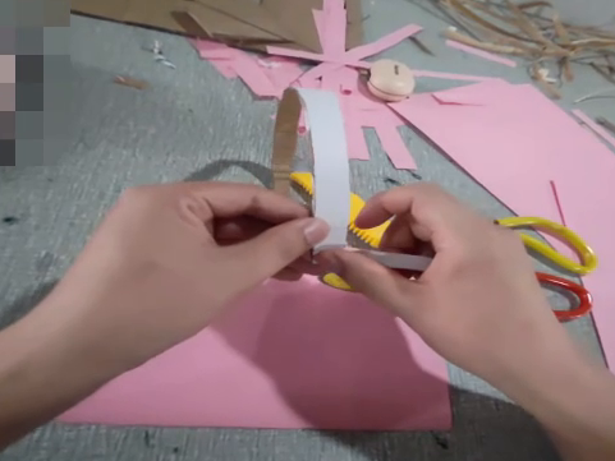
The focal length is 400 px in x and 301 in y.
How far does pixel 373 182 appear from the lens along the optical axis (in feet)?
1.129

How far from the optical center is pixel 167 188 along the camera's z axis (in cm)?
16.7

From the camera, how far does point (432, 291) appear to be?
17.1cm

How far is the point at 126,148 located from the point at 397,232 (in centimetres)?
22.4

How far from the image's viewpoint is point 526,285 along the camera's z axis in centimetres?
16.2

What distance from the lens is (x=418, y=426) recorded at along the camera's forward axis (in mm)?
234

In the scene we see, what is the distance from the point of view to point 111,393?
222 mm

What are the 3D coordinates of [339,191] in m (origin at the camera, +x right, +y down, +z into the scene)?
(0.016, -0.024, 0.187)

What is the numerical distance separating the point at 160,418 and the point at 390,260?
6.35 inches

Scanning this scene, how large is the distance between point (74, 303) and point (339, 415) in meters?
0.170

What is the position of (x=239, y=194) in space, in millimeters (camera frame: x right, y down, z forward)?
(-28, -20, 177)

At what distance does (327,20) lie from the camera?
476 mm

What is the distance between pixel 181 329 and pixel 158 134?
0.241 meters

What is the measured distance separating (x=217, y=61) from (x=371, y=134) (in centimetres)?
17.3

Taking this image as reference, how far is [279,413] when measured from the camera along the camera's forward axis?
0.742ft

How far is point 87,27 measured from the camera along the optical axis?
38.6 cm

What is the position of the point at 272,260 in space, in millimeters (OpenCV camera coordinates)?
(-13, 16, 166)

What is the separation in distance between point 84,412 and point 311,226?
0.170 metres
